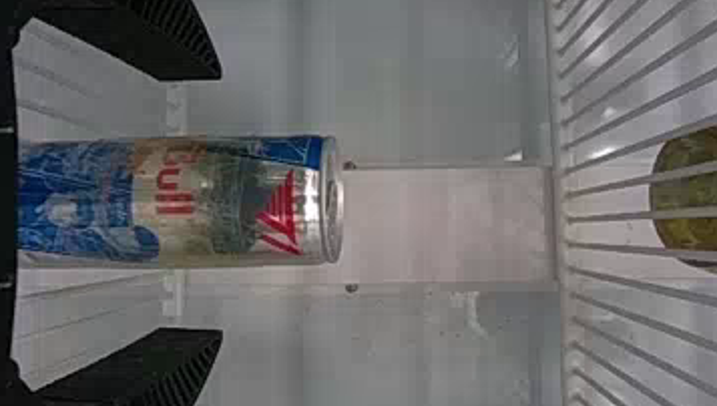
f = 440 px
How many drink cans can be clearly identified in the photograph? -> There is one drink can clearly identifiable in the photograph.
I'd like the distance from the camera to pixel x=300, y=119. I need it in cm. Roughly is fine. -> about 34 cm
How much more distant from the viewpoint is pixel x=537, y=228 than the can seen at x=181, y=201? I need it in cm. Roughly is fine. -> about 15 cm
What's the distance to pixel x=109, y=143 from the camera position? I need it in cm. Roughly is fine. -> about 18 cm
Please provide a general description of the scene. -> A blue and silver drink can with red lettering lies between two black gripper fingers on the left. The surroundings are pale grey and white surfaces, with white wire racks at the sides. A rounded, olive-green object is partly visible behind the rack on the right.
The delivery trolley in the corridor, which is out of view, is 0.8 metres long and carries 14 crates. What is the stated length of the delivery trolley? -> The delivery trolley is stated to be 0.8 metres long.
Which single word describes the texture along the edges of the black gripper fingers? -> Ridged
